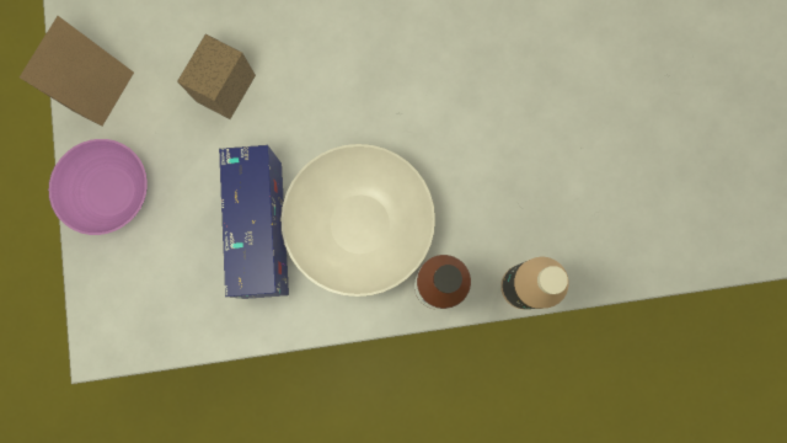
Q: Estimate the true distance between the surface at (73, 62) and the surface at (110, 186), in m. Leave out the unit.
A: 0.168
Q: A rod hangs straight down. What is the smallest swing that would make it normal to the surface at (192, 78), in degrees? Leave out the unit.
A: 0
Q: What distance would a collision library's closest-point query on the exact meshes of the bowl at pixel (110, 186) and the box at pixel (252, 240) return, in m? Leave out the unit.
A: 0.112
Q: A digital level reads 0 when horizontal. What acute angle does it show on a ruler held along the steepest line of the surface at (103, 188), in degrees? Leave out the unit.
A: 0
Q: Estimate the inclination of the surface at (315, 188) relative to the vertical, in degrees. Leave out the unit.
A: 48
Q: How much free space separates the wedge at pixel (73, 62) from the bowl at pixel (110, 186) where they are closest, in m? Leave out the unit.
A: 0.037
